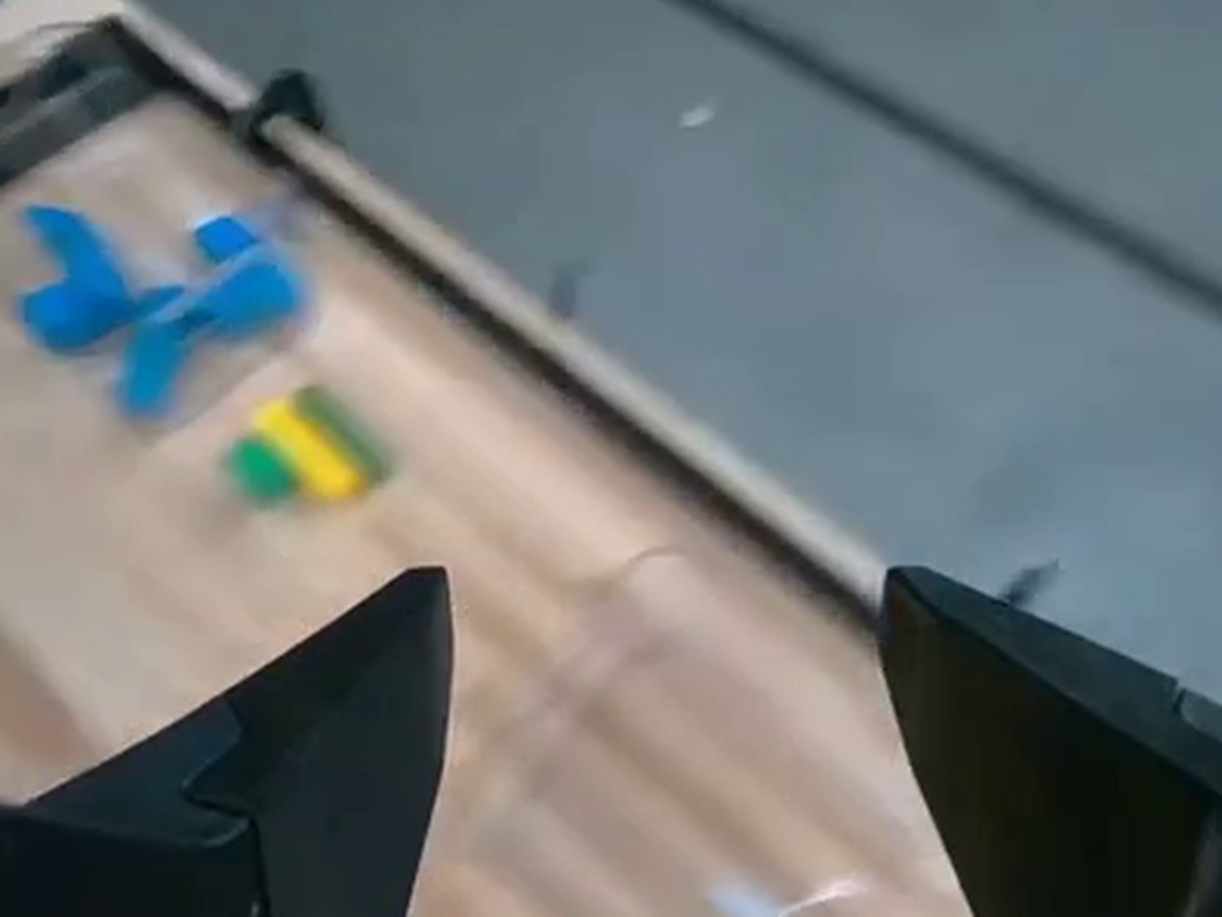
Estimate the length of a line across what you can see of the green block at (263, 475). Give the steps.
Real size ≈ 4.5 cm
Endpoints: (233, 446), (288, 500)
Apparent size = √((288 - 233)² + (500 - 446)²) = 77 px
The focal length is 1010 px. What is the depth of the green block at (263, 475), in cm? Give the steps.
Depth = focal length · real size / apparent size = 1010 · 4.5 / 77 = 59.0 cm
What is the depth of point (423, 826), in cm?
9.2
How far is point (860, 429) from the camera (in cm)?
166.5
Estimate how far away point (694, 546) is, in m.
0.593
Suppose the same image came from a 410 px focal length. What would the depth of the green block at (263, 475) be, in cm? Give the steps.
Depth = focal length · real size / apparent size = 410 · 4.5 / 77 = 24.0 cm
